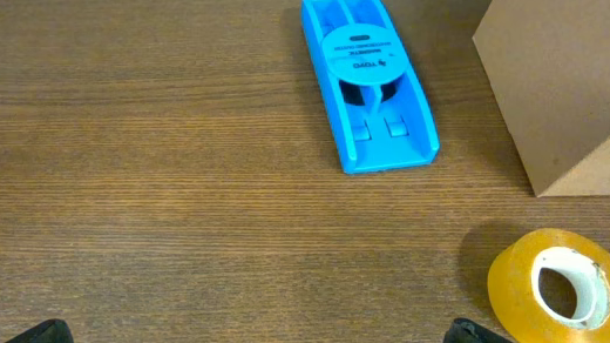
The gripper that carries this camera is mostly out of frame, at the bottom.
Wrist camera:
Where do I need to move, side to side and up and down, to be pointing at the box @ <555, 38>? No need to be exact.

Right: 0.15 m, up: 0.06 m.

0.064 m forward along the gripper axis — would that still leave it short of the box @ <555, 38>? Reply YES or NO.

YES.

Does the end effector need a leftward or rightward shift to align with the yellow tape roll @ <594, 333>?

Right.

How much more forward travel do the fingers need to be level with the yellow tape roll @ <594, 333>? No need to be exact.

0.05 m.

